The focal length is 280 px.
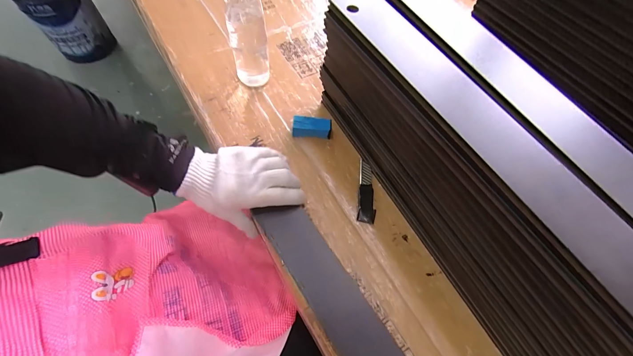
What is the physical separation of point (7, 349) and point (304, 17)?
2.111 feet

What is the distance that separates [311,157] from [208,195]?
17.4 centimetres

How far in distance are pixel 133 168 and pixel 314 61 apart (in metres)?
0.366

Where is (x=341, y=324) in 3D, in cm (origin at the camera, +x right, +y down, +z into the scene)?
(6.2, 36.3, 69.7)

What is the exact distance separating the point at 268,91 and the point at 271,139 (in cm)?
10.1

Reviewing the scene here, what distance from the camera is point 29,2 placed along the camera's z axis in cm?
101.3

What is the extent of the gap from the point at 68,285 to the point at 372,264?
1.165 ft

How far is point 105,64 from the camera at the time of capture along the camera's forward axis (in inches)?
53.41

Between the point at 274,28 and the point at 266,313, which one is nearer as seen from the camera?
the point at 266,313

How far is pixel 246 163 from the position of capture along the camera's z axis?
357 mm

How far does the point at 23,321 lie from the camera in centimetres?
27.2

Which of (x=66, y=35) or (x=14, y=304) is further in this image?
(x=66, y=35)

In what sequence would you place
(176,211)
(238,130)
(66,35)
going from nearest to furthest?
(238,130) < (176,211) < (66,35)

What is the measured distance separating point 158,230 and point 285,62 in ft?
1.206

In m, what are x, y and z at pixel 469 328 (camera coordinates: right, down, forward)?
(0.193, 0.189, 0.352)

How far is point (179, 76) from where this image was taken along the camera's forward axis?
0.479m

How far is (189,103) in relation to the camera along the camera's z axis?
0.472m

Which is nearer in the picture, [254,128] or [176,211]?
[254,128]

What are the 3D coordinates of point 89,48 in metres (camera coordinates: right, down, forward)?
(-1.032, -0.587, 1.274)

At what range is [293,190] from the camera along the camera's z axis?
0.380 metres

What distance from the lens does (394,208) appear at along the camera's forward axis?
42.1cm

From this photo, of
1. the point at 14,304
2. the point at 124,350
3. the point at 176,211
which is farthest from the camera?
the point at 176,211

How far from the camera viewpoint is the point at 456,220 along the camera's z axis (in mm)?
343
